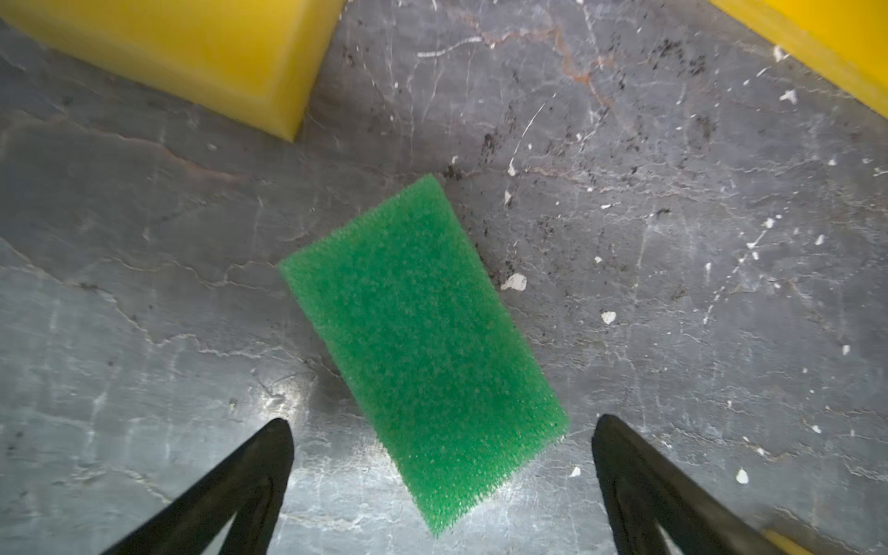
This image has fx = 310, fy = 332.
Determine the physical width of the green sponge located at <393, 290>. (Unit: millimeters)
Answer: 67 mm or so.
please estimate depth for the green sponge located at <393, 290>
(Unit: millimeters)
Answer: 121 mm from the camera.
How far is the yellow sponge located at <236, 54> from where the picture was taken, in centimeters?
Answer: It's 10.6 cm away.
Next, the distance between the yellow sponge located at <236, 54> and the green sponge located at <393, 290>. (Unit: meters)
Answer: They're about 0.093 m apart.
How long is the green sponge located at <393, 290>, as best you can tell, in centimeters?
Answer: I'd put the green sponge located at <393, 290> at 11.4 cm.
